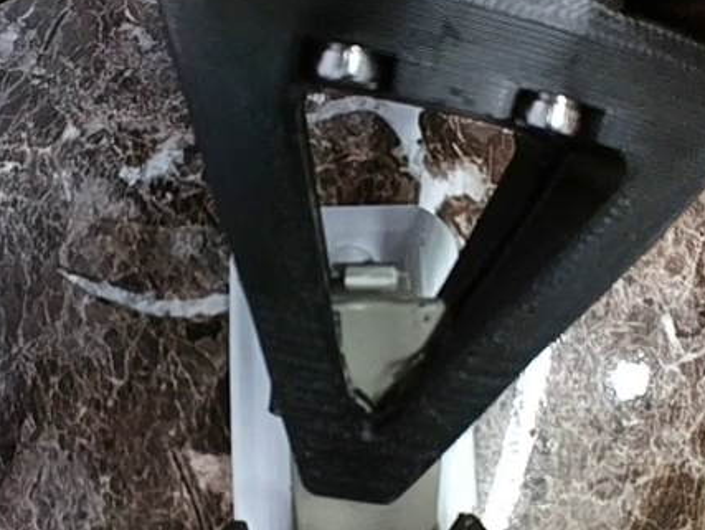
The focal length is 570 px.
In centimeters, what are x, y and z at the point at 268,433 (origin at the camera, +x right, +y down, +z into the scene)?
(-1.7, 3.4, 11.1)

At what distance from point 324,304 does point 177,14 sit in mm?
37

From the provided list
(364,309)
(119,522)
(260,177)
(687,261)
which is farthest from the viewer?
(687,261)

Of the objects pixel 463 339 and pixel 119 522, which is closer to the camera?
pixel 463 339

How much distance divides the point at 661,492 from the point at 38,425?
0.15m

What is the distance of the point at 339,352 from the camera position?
7.1 cm

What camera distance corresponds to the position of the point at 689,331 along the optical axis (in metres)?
0.14

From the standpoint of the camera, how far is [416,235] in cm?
11.9

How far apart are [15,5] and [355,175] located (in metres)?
0.14

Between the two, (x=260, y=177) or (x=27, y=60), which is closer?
(x=260, y=177)

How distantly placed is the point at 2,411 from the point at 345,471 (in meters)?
0.09

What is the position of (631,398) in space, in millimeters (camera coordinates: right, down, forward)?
(70, 34, 128)

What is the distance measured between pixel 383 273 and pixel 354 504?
0.04 metres

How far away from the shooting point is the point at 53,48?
0.500ft

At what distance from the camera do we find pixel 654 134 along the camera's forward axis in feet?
0.17

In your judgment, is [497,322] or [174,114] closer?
[497,322]

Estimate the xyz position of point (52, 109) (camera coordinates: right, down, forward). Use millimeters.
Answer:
(-88, -45, 145)

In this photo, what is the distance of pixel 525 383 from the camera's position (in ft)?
0.42

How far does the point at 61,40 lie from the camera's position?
15.4cm

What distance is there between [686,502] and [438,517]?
0.263ft

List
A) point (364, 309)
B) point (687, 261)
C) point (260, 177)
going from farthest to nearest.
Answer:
point (687, 261)
point (364, 309)
point (260, 177)

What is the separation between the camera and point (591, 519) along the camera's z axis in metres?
0.12

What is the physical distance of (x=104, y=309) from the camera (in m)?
0.13
